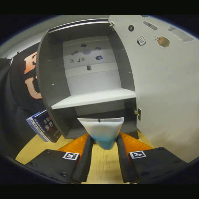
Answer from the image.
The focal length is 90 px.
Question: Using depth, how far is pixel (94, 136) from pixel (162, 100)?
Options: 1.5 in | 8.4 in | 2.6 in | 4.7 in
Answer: 8.4 in

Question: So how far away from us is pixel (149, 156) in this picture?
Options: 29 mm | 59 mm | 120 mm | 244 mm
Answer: 59 mm

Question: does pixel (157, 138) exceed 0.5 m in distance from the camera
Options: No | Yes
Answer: No

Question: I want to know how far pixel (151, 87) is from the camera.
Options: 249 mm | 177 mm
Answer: 249 mm

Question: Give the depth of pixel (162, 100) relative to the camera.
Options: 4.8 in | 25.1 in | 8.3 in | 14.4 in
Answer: 8.3 in

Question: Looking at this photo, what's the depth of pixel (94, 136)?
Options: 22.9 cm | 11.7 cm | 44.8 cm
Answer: 11.7 cm

